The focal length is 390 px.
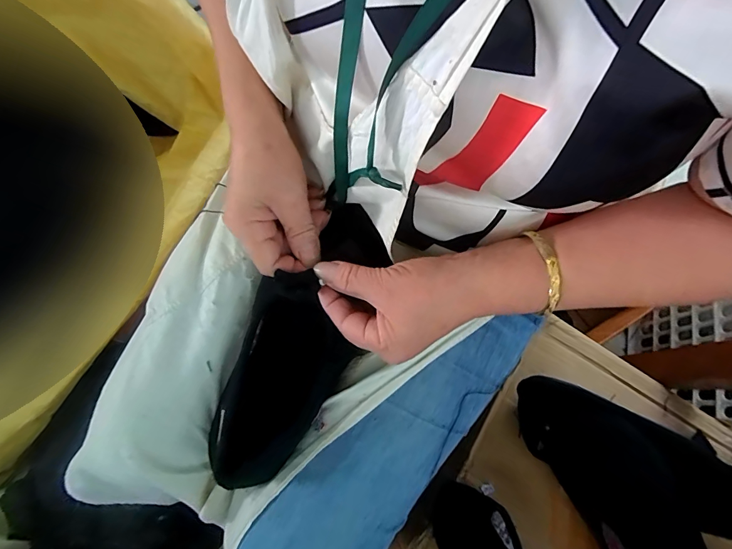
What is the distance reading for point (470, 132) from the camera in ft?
0.633

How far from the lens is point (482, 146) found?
19.4 centimetres

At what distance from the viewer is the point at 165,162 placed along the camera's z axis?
762mm

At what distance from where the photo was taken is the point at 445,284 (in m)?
0.250

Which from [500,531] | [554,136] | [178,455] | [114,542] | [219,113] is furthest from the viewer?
[219,113]

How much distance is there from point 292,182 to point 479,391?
9.57 inches

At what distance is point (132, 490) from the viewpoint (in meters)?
0.371

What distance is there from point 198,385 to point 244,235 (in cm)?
14.0

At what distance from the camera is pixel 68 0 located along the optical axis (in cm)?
65.2

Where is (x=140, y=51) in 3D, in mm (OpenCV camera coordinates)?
(-443, -439, 760)

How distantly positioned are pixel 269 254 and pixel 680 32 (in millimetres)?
250

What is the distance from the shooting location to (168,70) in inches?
31.41

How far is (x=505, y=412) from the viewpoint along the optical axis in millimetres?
477

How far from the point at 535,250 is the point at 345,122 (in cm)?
14.8

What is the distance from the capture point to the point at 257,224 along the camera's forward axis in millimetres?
284

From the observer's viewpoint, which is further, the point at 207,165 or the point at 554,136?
the point at 207,165

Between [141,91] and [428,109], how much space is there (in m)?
0.837

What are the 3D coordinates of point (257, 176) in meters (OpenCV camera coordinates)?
(-0.078, -0.071, 0.278)

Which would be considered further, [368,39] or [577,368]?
[577,368]

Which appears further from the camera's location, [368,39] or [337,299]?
[337,299]

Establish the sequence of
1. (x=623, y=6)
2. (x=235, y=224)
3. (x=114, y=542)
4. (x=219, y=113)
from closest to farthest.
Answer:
(x=623, y=6) → (x=235, y=224) → (x=114, y=542) → (x=219, y=113)

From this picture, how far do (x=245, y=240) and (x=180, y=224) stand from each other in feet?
1.148

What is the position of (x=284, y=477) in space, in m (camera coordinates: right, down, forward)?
(-0.066, 0.166, 0.316)
